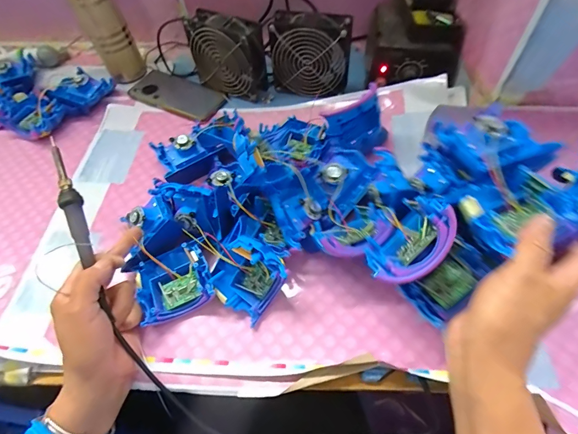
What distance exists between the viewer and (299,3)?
1.998 ft

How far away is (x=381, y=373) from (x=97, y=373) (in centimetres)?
26.8

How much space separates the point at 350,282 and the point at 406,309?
0.066m

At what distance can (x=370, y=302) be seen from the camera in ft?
1.273

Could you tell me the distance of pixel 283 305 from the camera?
39.3cm

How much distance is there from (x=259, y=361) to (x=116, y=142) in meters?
0.406

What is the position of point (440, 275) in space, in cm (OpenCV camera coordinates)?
(15.2, 5.8, 35.0)

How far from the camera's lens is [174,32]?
2.182 ft

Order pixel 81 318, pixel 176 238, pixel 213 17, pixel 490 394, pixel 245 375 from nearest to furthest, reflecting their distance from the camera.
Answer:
pixel 490 394 → pixel 81 318 → pixel 245 375 → pixel 176 238 → pixel 213 17

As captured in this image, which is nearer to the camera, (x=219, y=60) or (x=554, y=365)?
(x=554, y=365)

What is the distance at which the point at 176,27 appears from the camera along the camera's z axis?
2.162 feet

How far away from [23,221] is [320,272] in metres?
0.415

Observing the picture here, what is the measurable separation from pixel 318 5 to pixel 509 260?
1.789ft

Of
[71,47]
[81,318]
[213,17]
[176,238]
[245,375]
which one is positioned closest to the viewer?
[81,318]

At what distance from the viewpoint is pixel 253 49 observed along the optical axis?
51.3 centimetres

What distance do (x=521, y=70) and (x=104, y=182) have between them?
1.822 feet

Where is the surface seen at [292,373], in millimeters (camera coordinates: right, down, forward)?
(3, 158, 351)

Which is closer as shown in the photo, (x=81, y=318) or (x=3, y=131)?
(x=81, y=318)

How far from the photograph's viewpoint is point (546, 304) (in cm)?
24.6

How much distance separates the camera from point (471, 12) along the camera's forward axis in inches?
18.64

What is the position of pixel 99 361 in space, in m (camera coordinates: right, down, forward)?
(-0.170, 0.130, 0.312)

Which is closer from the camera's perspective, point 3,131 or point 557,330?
point 557,330

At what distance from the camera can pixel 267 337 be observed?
37.4 cm
